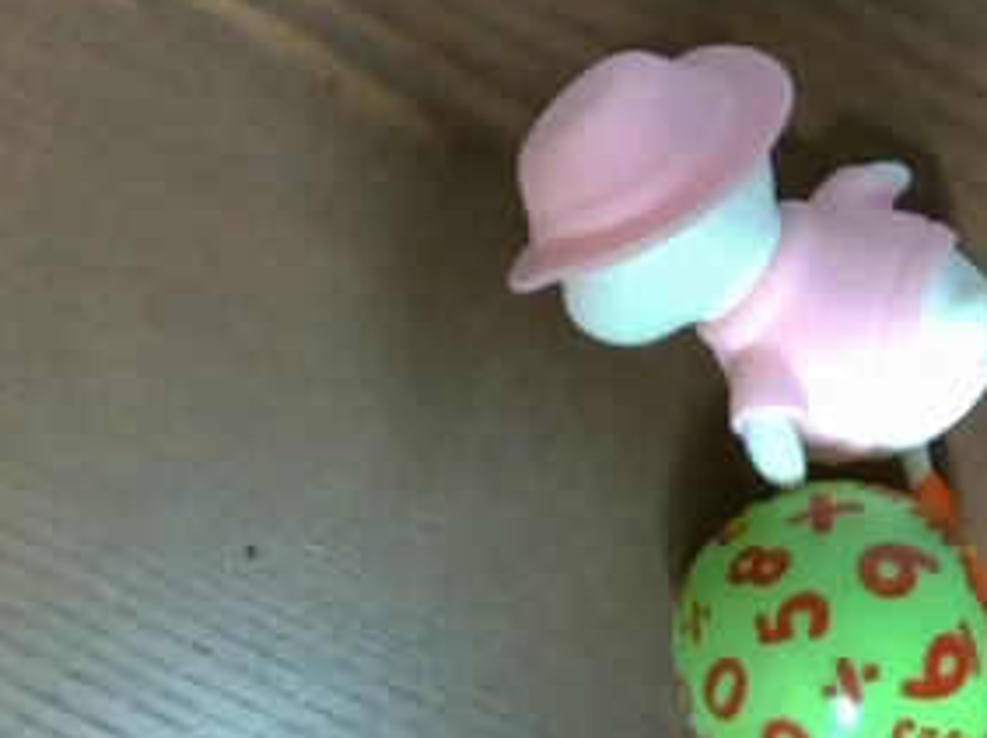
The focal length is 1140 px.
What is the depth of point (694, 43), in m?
0.263
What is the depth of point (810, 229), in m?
0.229
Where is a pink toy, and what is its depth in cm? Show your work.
Position in the image: (862, 330)
Opposite edges: (553, 105), (964, 415)
Size in pixels = sqrt((964 - 553)**2 + (415 - 105)**2) = 515 px
Physical size ~ 10.3 cm
Distance = focal length * physical size / size in pixels = 1140 * 10.3 / 515 = 22.8 cm
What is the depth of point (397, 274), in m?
0.260
